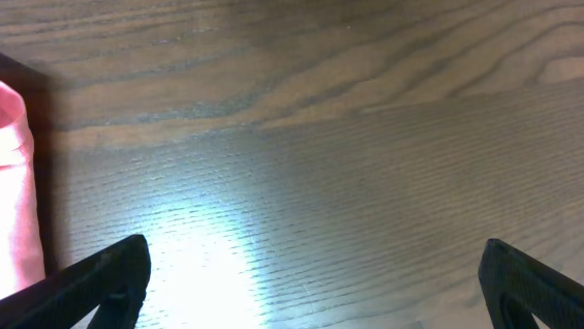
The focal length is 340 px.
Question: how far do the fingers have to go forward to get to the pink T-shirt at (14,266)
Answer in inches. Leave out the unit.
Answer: 3.5

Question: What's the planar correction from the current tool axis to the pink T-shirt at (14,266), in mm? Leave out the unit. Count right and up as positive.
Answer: (-193, -91)

